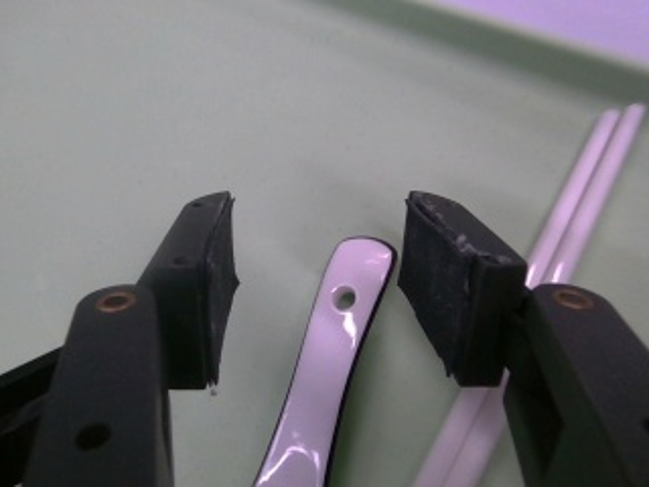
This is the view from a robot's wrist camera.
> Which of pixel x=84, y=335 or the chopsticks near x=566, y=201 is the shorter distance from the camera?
pixel x=84, y=335
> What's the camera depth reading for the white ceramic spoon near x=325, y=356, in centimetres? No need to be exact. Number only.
12
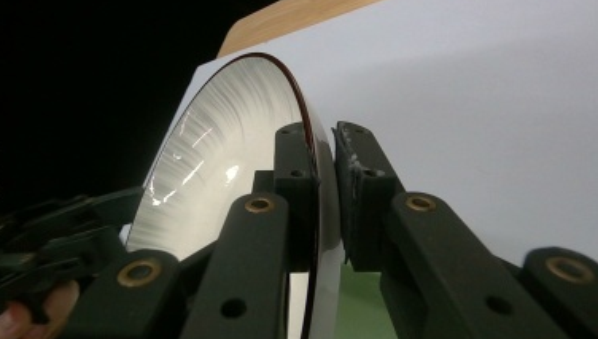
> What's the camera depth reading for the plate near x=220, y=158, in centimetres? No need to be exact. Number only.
19
